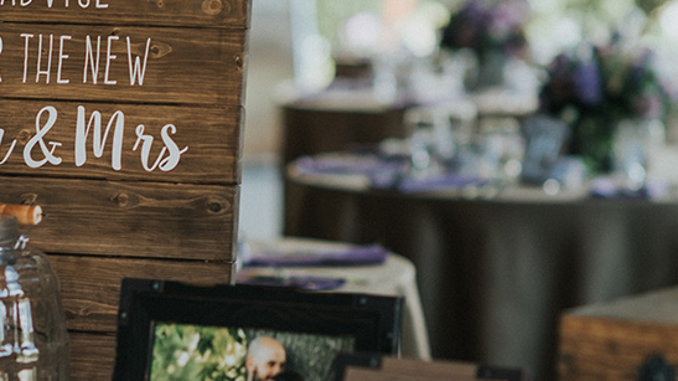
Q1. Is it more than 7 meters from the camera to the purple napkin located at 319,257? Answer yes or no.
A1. no

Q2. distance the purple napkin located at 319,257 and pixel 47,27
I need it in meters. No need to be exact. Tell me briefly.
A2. Roughly 1.3 meters in a straight line.

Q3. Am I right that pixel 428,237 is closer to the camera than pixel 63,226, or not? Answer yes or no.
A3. no

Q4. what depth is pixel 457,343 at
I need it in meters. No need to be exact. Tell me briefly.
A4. Around 4.5 meters.

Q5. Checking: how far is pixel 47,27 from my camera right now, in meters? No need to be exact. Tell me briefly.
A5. Its depth is about 2.7 meters.

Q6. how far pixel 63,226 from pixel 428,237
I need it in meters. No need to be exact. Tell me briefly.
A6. Around 2.0 meters, point to point.

